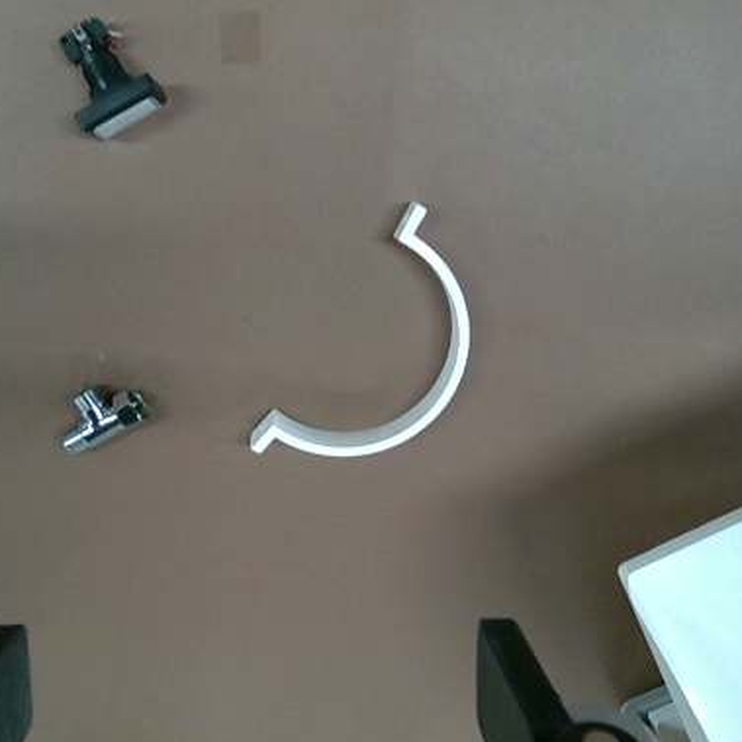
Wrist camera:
jaw tips to the white C-shaped strip at [284, 429] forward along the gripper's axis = 344mm
